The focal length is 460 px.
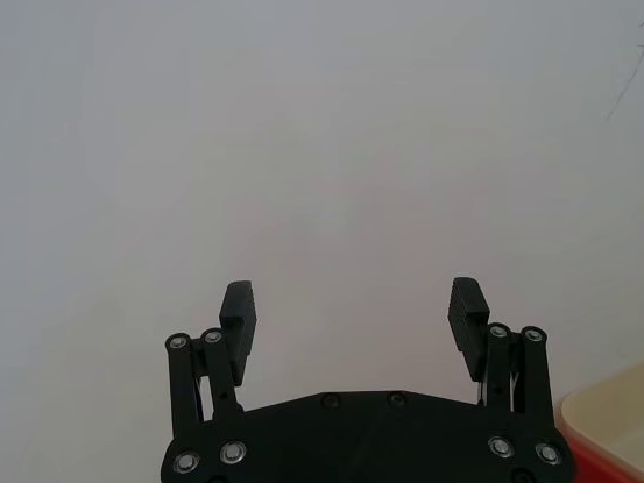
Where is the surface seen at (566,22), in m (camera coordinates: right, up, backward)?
(0.236, 0.211, -0.436)

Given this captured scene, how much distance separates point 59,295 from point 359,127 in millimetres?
252

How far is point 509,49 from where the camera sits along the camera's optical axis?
418mm

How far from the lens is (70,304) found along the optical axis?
31.1cm

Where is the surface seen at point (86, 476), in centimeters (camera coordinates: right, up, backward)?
(-16.1, -16.2, -31.3)

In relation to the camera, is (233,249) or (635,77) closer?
(233,249)

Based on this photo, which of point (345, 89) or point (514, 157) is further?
point (514, 157)

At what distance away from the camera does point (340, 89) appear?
0.368 metres

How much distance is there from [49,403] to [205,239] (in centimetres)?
15.0

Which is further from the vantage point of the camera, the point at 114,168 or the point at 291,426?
the point at 114,168

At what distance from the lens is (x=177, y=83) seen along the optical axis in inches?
12.87

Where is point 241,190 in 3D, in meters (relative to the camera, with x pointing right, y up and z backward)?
(-0.060, 0.038, -0.349)

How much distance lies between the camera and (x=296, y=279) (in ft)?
1.200

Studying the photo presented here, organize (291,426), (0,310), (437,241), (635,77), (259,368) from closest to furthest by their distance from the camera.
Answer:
(291,426) < (0,310) < (259,368) < (437,241) < (635,77)

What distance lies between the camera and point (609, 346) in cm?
49.1

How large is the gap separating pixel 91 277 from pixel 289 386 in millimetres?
167

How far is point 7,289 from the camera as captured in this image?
29.9cm

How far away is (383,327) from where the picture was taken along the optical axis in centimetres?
39.3

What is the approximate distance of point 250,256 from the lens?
1.159 feet

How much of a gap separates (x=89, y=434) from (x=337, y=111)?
298 millimetres

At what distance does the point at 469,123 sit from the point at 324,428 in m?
0.359

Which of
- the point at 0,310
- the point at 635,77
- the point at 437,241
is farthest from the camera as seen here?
the point at 635,77

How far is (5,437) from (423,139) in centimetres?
37.7
